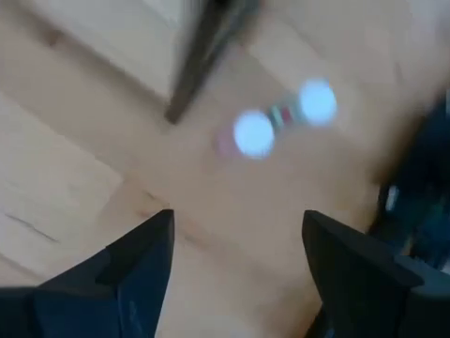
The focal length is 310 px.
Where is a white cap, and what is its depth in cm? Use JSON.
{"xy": [253, 127], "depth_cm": 19.3}
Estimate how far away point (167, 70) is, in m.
0.20
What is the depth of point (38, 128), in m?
0.22
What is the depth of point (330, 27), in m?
0.27
